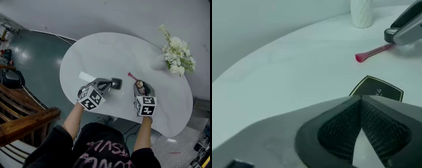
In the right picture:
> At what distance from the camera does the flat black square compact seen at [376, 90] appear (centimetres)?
Estimated at 14.9 centimetres.
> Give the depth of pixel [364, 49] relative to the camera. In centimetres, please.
I'd estimate 23.9 centimetres.
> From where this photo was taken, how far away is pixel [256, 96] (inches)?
Close to 9.2 inches.
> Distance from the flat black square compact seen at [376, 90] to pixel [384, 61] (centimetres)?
I'd say 8.7 centimetres.
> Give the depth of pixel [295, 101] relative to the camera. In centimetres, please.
The depth is 20.3 centimetres.
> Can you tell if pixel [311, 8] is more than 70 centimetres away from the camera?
No
